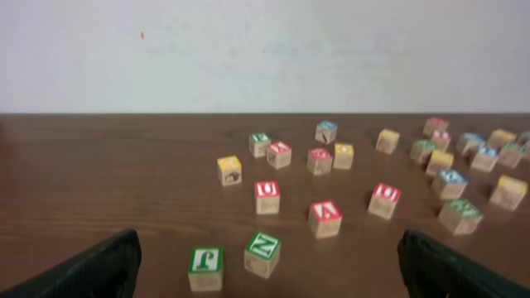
(1) After mirroring the image left-to-right, would the block @ (262,249) sit to the right or left of the green-printed cube @ (460,215)?
Solution: right
(2) Cutting away the image from the top down, is the block @ (262,249) gone before the blue-printed cube @ (450,182)?
Solution: no
(3) Which of the blue-printed cube @ (450,182) or the block @ (262,249) leaves more empty space between itself and the top of the image?
Solution: the block
(4) In the camera's image, would moving the green-printed cube @ (460,215) straight to the right head it toward the block @ (262,249)?
Solution: no
(5) If you cut the picture in two and binned the half with the blue-printed cube @ (450,182), which half, left or right, did you bin?
Solution: right
